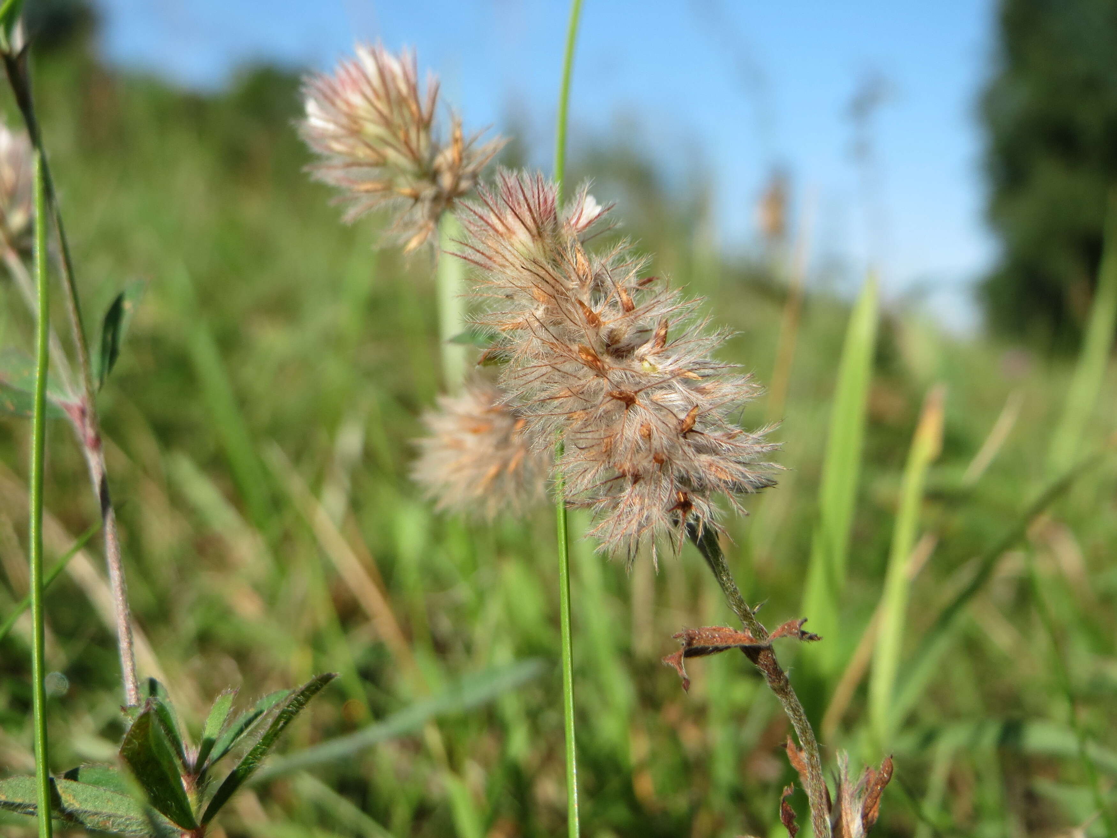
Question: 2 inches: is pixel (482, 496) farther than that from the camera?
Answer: Yes

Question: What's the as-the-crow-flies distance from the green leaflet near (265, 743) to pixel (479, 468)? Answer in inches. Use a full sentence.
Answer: From the green leaflet near (265, 743) to pixel (479, 468) it is 0.9 inches.

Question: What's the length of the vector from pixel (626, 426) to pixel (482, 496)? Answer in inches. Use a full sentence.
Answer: As the crow flies, pixel (626, 426) to pixel (482, 496) is 0.8 inches.

